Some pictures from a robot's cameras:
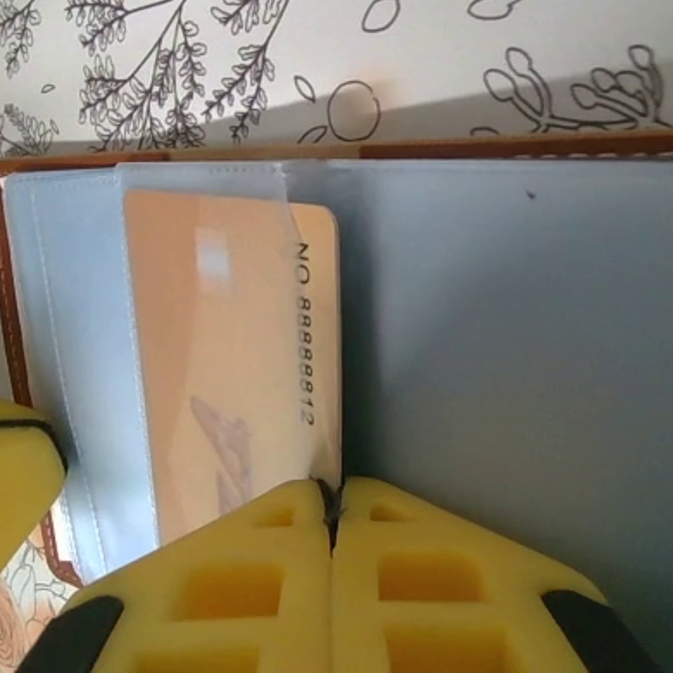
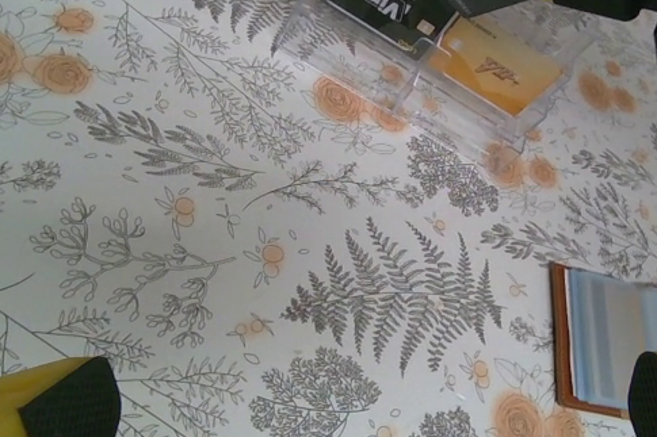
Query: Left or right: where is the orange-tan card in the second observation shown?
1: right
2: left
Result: 1
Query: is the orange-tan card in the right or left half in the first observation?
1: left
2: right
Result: 1
